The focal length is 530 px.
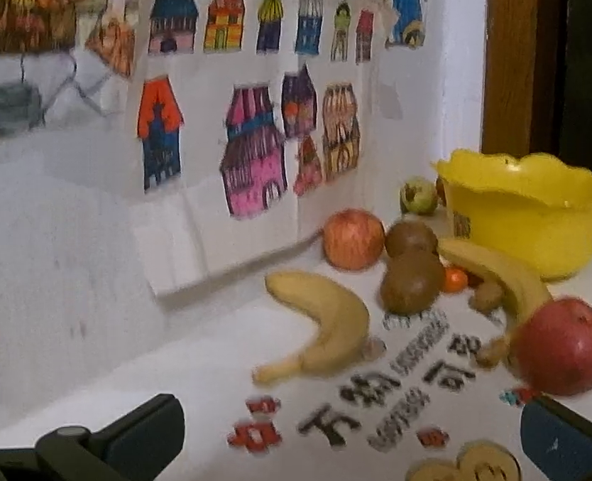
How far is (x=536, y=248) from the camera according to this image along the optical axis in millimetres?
465

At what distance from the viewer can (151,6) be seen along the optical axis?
34.0 centimetres

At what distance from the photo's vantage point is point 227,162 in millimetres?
439

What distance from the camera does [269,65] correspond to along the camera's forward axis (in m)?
0.452

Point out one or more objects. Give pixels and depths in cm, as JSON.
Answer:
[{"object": "small green fruit", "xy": [417, 197], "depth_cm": 71.9}, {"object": "red apple", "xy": [561, 348], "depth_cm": 31.2}, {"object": "paler apple", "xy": [353, 239], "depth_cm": 52.2}, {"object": "yellow scalloped bowl", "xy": [533, 213], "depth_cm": 44.6}]

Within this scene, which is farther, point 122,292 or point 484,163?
point 484,163

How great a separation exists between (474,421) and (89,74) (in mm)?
336

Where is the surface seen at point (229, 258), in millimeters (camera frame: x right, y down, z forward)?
(-56, 15, 445)

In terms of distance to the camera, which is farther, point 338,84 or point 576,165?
point 576,165

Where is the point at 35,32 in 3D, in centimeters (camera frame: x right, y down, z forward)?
(-16.1, -12.7, 27.5)

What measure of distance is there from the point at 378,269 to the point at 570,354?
0.857ft

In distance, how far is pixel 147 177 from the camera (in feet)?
1.234

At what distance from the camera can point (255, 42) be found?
0.429 metres

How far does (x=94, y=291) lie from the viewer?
0.352m

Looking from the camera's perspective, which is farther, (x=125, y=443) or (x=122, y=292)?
(x=122, y=292)

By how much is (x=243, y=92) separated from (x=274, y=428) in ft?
0.899

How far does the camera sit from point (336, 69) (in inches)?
21.46

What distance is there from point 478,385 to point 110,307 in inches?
10.60
